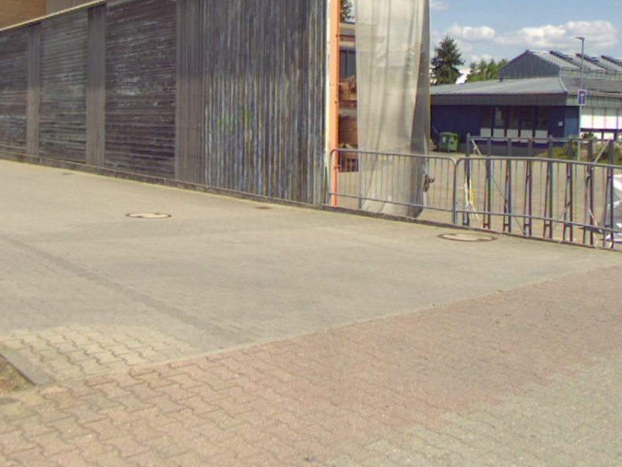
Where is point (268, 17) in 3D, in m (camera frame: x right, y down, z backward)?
(-0.87, -4.24, -15.73)

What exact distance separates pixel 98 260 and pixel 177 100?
1123 centimetres

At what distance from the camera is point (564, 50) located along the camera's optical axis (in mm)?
61789

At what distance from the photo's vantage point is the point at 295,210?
1411 centimetres

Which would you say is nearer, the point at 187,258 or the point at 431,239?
the point at 187,258

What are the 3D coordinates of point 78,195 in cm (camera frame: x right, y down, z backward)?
(-481, -74, -1584)

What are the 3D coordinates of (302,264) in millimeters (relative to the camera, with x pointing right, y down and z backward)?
(-109, 314, -8437)

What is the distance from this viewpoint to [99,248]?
8877mm

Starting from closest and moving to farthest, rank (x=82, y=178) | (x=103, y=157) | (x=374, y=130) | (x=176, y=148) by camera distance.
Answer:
1. (x=374, y=130)
2. (x=176, y=148)
3. (x=82, y=178)
4. (x=103, y=157)

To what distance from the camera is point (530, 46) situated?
2390 inches

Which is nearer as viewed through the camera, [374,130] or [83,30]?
[374,130]

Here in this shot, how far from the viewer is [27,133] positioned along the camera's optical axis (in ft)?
90.1

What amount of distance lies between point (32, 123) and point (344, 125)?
16127 mm

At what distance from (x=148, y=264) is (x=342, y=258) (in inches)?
87.7

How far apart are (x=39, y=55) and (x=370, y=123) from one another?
16227mm

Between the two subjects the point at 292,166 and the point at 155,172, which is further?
the point at 155,172

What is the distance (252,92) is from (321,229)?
581 centimetres

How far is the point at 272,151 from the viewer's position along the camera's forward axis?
16.0 metres

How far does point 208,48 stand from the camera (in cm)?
1757

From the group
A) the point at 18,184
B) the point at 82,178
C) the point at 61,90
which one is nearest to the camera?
the point at 18,184

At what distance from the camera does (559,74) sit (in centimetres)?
5807

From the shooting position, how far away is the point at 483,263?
8.88 m

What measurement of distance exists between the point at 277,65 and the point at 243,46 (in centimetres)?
131
